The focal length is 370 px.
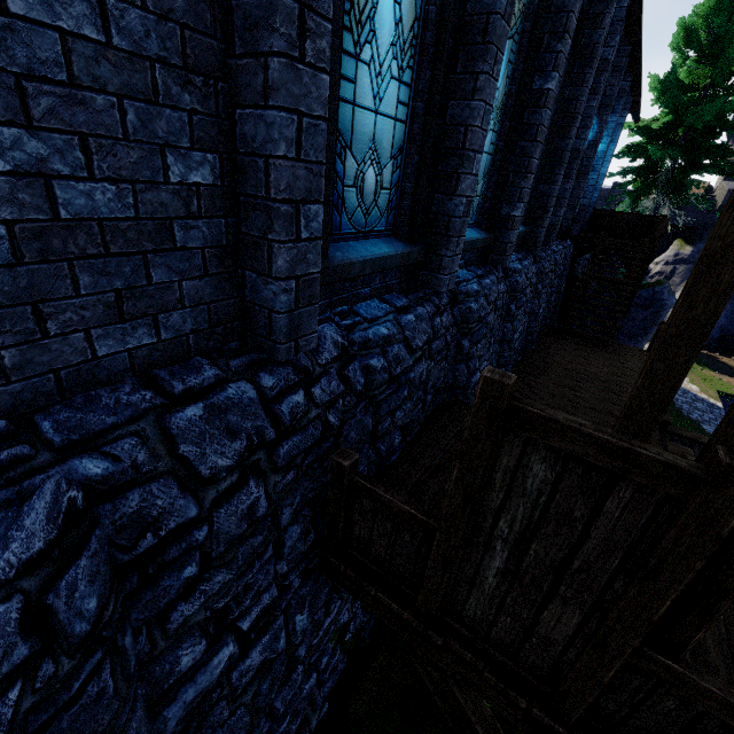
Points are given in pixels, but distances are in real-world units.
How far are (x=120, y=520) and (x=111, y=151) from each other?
1.85 metres

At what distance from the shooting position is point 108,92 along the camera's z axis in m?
1.76

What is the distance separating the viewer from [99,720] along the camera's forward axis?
5.50ft

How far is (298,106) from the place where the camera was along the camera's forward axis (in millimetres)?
2152

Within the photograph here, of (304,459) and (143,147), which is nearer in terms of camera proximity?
(143,147)

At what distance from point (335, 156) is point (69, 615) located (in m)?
3.48

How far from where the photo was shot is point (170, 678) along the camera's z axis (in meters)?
2.21

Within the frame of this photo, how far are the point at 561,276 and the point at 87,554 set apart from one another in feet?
51.2

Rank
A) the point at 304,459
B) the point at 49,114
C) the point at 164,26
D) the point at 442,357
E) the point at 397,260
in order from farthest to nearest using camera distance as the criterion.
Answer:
1. the point at 442,357
2. the point at 397,260
3. the point at 304,459
4. the point at 164,26
5. the point at 49,114

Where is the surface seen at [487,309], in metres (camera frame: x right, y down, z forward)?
(2.16, -1.04, 6.56)

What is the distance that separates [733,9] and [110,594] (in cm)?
2617

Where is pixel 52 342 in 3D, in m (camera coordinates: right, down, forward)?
(-1.64, -0.13, 1.91)

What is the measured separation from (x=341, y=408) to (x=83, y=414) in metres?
1.94

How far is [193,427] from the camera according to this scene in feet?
7.33

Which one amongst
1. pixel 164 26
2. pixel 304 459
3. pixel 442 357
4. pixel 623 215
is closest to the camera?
pixel 164 26

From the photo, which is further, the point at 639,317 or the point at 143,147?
the point at 639,317

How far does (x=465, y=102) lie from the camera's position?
164 inches

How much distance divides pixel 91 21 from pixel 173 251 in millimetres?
1043

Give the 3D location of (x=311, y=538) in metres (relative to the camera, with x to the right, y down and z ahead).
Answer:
(-0.50, 1.55, 3.32)

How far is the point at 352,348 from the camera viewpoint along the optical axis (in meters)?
3.72

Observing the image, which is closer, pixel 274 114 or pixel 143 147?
pixel 143 147

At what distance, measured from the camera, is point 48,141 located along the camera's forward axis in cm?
165

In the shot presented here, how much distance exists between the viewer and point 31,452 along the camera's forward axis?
1.76 m
